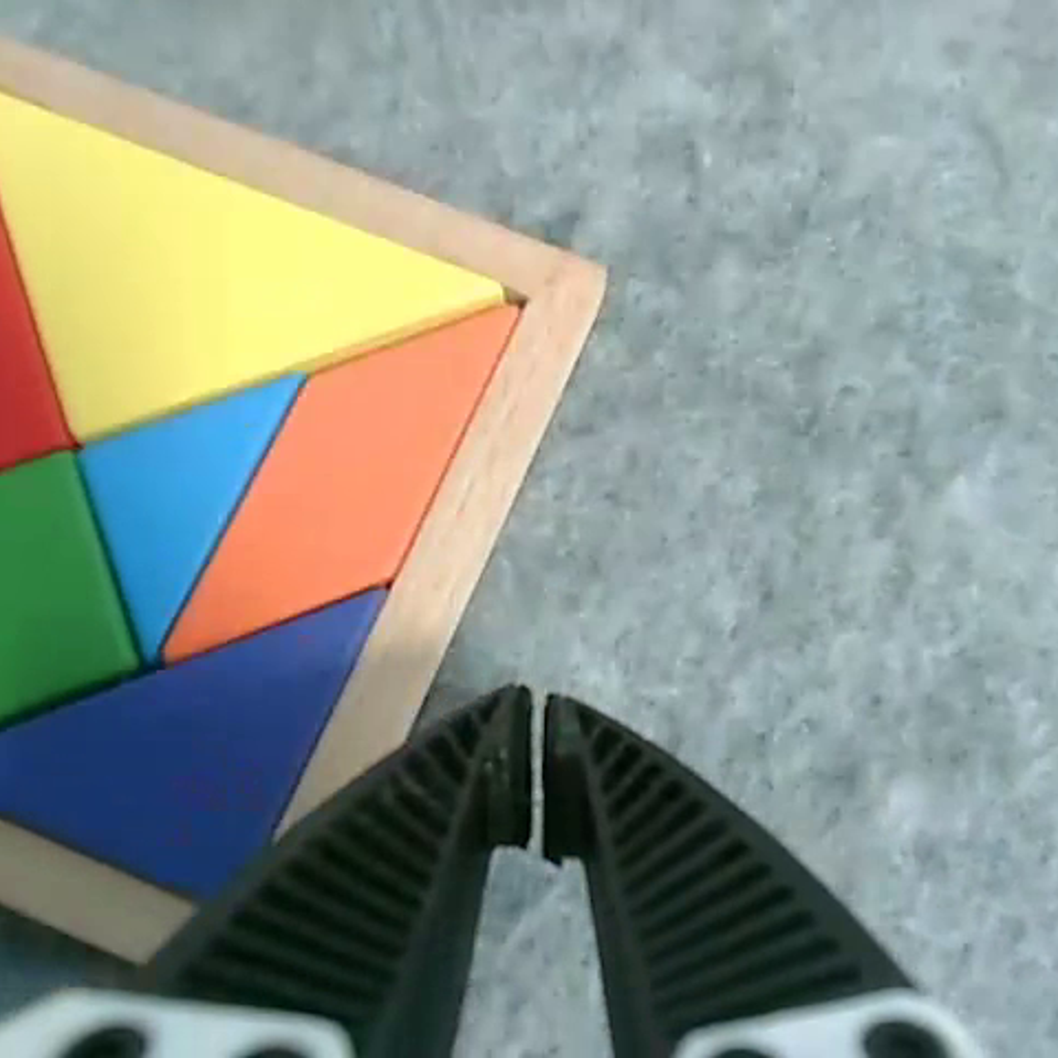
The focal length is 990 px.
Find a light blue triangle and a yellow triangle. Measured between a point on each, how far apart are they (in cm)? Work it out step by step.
Light blue triangle: at (166, 483), depth ≈ 14.6 cm
Yellow triangle: at (179, 285), depth ≈ 15.5 cm
Offset in the image plane ≈ 3.1 cm
Depth offset = 15.5 − 14.6 = 0.9 cm
Straight-line distance = √(offset in the image plane² + depth offset²) = √(3.1² + 0.9²) = 3.2 cm
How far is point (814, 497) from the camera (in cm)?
16.0
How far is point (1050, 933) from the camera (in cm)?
14.3
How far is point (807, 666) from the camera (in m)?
0.153
